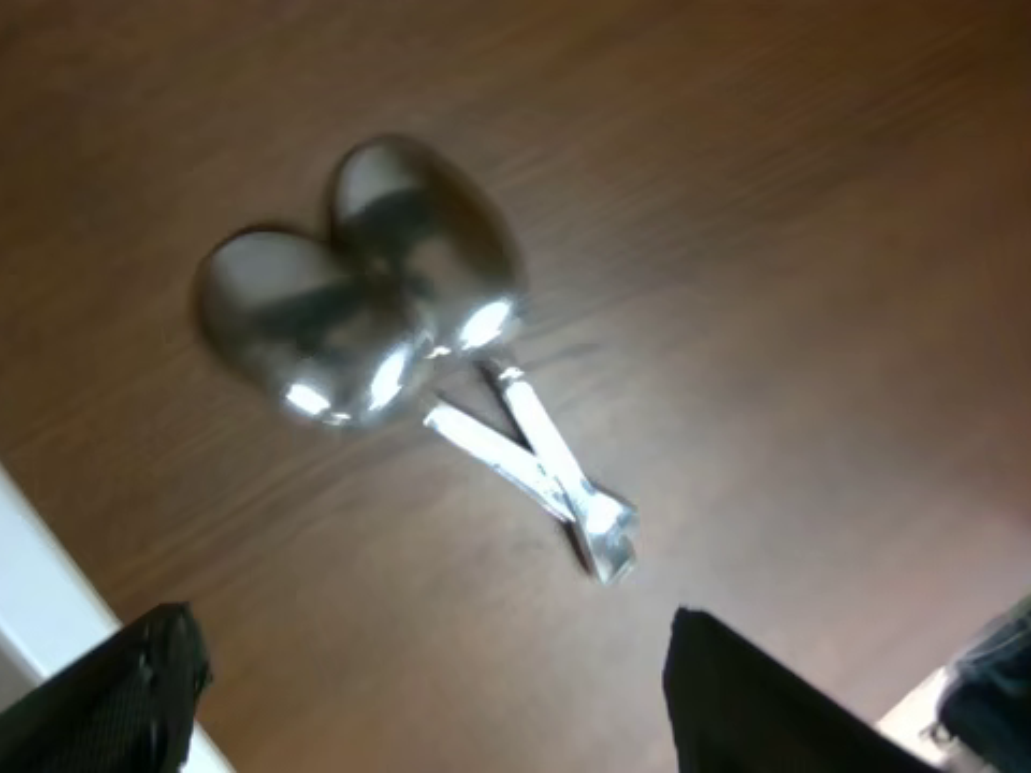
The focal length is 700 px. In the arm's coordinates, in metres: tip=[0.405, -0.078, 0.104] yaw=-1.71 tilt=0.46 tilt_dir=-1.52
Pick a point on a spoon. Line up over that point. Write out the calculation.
Spoon: at (417, 226)
Going straight down, the gripper lands at: (248, 386)
Gap right in the image: about 0.050 m
Gap up in the image: about 0.041 m
Image right, in the arm's axes = (cos(yaw), sin(yaw)) = (cos(-1.71), sin(-1.71)) = (-0.139, -0.990)
Image up, in the arm's axes = (-sin(yaw), cos(yaw)) = (0.990, -0.139)
Move = gap right * image right + gap up * image up = 0.050 * (-0.139, -0.990) + 0.041 * (0.990, -0.139) = (0.034, -0.055) m
Goal = tip + move = (0.405, -0.078) + (0.034, -0.055) = (0.439, -0.133) m
Length of the move = sqrt(0.034^2 + (-0.055)^2) = 0.065 m
Already lined up (within 0.02 m)? 0.065 >= 0.02, so no
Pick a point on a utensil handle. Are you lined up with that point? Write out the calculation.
Utensil handle: at (602, 535)
Going straight down, the gripper lands at: (248, 386)
Gap right in the image: about 0.129 m
Gap up in the image: about -0.080 m
Image right, in the arm's axes = (cos(yaw), sin(yaw)) = (cos(-1.71), sin(-1.71)) = (-0.139, -0.990)
Image up, in the arm's axes = (-sin(yaw), cos(yaw)) = (0.990, -0.139)
Move = gap right * image right + gap up * image up = 0.129 * (-0.139, -0.990) + (-0.080) * (0.990, -0.139) = (-0.097, -0.117) m
Goal = tip + move = (0.405, -0.078) + (-0.097, -0.117) = (0.308, -0.195) m
Length of the move = sqrt((-0.097)^2 + (-0.117)^2) = 0.152 m
Lined up (within 0.02 m)? 0.152 >= 0.02, so no
